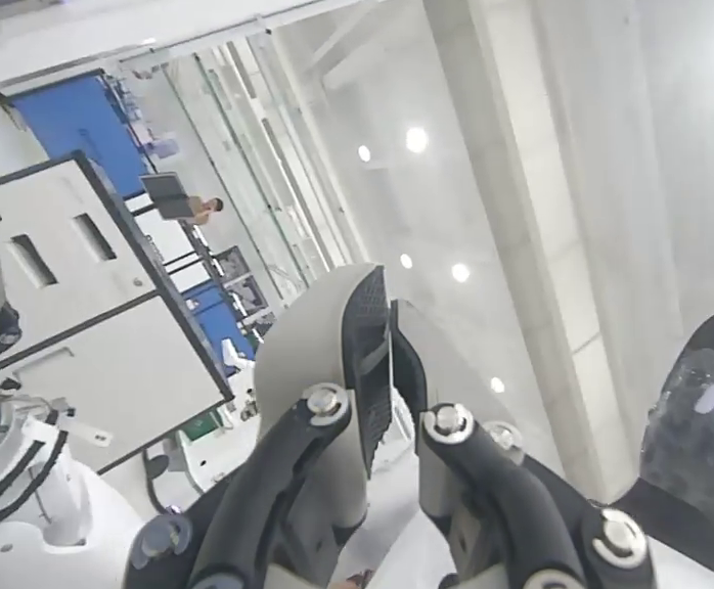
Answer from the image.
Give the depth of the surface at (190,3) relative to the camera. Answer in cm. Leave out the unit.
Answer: 277.2
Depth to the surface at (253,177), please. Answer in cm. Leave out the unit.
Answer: 459.7
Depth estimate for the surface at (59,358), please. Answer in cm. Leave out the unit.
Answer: 104.2
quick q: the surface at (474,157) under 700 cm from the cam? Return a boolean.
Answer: true
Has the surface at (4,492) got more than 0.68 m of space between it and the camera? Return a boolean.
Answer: false
